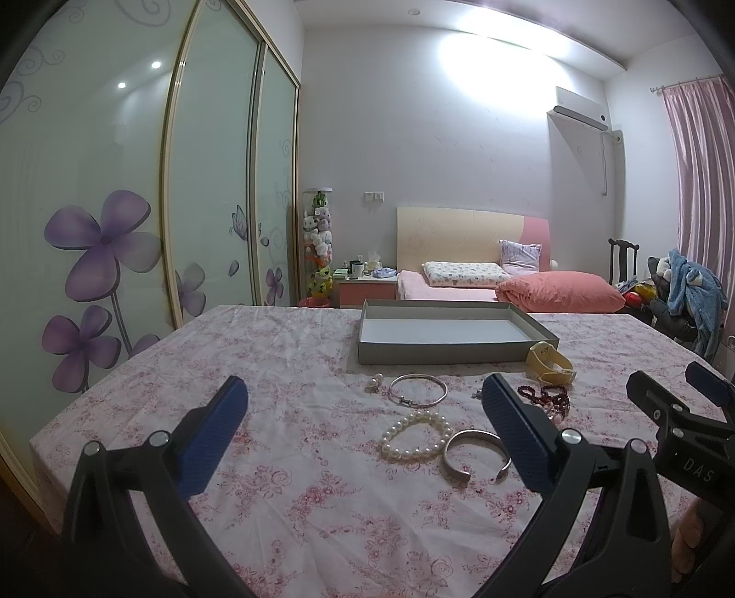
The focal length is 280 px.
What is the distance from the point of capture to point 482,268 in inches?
83.55

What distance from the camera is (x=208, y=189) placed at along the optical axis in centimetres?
108.5

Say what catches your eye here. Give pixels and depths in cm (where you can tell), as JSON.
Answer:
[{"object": "silver cuff", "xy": [476, 455], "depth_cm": 22.1}, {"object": "pink pillow", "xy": [558, 292], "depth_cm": 120.7}, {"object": "yellow watch", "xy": [549, 363]}, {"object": "pearl bracelet", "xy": [416, 436]}, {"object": "empty grey tray", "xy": [453, 352], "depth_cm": 38.5}, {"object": "thin silver bangle", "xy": [418, 390]}]

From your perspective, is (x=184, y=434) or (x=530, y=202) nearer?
(x=184, y=434)

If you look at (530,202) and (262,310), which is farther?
(530,202)

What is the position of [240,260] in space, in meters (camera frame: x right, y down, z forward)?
(-0.715, -0.224, 1.483)

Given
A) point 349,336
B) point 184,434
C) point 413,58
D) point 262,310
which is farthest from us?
point 413,58

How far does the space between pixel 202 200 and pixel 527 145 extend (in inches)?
106.21

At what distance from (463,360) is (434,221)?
2090 millimetres

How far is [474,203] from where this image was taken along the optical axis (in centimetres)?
227.6

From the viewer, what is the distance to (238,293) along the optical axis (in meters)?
1.463

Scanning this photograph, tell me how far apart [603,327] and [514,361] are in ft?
1.157

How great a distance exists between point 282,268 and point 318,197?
0.649 meters

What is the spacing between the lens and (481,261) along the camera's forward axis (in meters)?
2.322

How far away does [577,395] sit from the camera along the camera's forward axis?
28.2 cm

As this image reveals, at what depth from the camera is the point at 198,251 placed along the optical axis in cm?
106.5

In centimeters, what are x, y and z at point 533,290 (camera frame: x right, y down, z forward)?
(84.1, -5.0, 124.9)

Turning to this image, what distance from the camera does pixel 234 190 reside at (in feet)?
4.388
